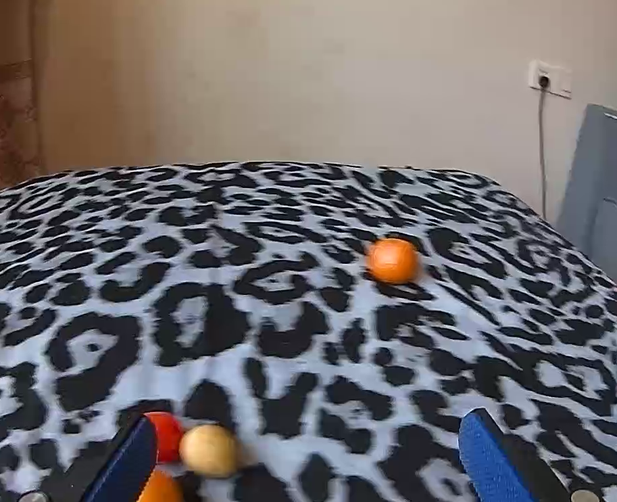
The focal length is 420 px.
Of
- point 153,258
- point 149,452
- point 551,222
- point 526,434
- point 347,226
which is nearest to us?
point 149,452

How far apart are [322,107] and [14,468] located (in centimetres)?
109.4

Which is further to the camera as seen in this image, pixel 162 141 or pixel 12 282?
pixel 162 141

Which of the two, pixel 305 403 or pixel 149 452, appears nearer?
pixel 149 452

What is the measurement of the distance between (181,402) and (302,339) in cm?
8.9

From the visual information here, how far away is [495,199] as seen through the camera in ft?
1.660

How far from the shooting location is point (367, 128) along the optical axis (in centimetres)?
114.0

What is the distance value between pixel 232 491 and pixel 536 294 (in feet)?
0.990

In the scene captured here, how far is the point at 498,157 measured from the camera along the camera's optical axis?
119.6cm

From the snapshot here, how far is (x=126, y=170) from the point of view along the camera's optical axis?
48.3 cm

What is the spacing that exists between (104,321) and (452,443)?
23.5 cm

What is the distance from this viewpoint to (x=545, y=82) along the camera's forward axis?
3.580 feet

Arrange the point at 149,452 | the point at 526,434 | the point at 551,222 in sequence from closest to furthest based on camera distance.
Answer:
the point at 149,452, the point at 526,434, the point at 551,222

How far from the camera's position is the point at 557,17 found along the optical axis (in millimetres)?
989

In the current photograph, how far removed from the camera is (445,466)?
19.1 cm

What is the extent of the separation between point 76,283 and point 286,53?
0.935 m

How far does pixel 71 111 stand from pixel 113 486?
1242mm

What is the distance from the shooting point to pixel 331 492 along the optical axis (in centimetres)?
17.7

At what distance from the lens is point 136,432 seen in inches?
3.55

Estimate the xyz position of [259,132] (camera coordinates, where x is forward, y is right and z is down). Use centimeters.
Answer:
(112.3, -13.4, -33.0)

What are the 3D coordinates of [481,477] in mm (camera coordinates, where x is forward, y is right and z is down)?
(86, 44, 55)

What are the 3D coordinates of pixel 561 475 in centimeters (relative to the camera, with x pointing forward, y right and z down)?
(18.1, 14.7, 12.4)
